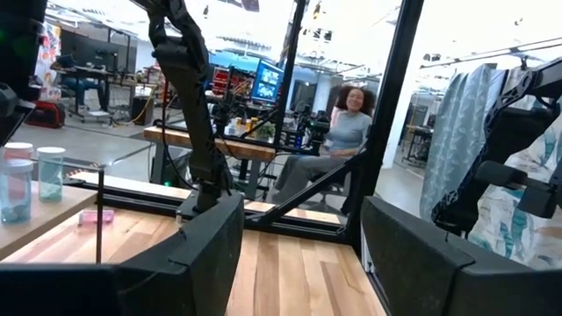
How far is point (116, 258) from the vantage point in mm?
489

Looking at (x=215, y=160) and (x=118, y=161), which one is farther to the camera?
(x=118, y=161)

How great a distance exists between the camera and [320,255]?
0.630m

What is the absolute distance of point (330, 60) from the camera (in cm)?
464.5

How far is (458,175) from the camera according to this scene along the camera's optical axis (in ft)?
8.379

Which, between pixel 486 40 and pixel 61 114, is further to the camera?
pixel 61 114

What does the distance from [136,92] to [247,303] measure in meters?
5.320

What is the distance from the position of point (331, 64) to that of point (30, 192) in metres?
4.766

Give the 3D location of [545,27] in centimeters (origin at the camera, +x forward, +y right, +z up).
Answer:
(310.4, 289.4, 145.9)

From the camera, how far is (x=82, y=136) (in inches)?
151.91

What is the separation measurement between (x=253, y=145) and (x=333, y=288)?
1263 millimetres

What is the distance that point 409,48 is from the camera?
0.598 meters

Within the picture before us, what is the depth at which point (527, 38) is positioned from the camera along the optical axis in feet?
10.742

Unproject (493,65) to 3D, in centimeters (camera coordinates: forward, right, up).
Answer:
(243.1, 182.6, 82.1)

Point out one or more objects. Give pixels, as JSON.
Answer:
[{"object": "person", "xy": [346, 132]}]

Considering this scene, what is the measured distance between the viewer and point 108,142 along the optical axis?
3813mm

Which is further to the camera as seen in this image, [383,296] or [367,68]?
[367,68]

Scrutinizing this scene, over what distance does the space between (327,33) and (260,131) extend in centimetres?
340.8
